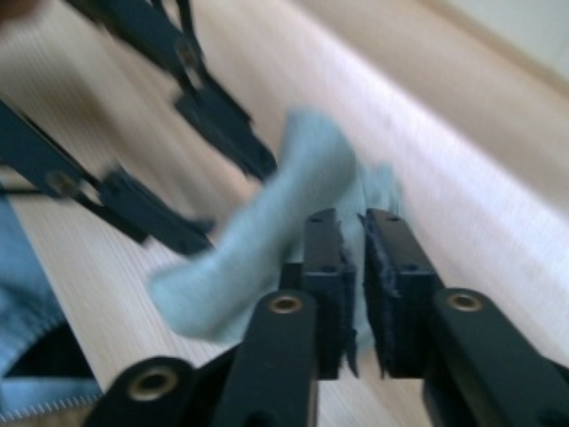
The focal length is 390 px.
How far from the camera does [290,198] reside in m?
0.123

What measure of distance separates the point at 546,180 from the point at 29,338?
28.0 cm

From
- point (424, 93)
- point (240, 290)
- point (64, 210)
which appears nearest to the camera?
point (240, 290)

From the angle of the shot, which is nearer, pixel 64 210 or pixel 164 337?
pixel 164 337

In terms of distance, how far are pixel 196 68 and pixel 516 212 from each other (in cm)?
12.6

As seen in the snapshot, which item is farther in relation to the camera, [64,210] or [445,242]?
[64,210]

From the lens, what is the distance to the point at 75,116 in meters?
0.220

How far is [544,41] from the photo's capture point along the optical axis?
140mm

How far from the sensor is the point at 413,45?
18.0 cm

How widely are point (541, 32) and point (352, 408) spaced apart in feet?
0.514

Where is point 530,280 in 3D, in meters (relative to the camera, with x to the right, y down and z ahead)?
(0.090, 0.024, 0.133)

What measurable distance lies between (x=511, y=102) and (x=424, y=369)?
0.134 meters

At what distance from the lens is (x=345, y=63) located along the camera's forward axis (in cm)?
18.6

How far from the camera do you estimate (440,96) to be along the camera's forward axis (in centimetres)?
16.7

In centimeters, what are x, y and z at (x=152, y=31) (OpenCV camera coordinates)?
(-3.7, -5.1, 11.1)

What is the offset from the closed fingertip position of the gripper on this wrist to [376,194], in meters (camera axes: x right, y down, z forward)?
(0.018, -0.016, 0.042)

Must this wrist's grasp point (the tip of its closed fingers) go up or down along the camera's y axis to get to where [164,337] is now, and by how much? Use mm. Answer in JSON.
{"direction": "down", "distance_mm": 42}

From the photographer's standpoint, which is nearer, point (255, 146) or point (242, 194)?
point (255, 146)

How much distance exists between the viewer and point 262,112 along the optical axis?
0.619 ft

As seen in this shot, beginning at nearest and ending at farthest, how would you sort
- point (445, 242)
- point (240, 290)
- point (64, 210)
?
point (240, 290) → point (445, 242) → point (64, 210)

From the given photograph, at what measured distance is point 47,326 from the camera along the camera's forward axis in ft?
0.794

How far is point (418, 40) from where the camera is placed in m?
0.180

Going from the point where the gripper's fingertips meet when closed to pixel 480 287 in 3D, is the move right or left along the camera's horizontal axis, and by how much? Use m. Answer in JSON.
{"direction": "right", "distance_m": 0.054}

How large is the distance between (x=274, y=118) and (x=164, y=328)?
10.5cm

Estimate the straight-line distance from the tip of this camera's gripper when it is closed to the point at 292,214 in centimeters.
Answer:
2.1

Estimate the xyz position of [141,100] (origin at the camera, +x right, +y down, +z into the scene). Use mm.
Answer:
(-75, -60, 212)

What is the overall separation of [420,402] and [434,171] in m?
0.089
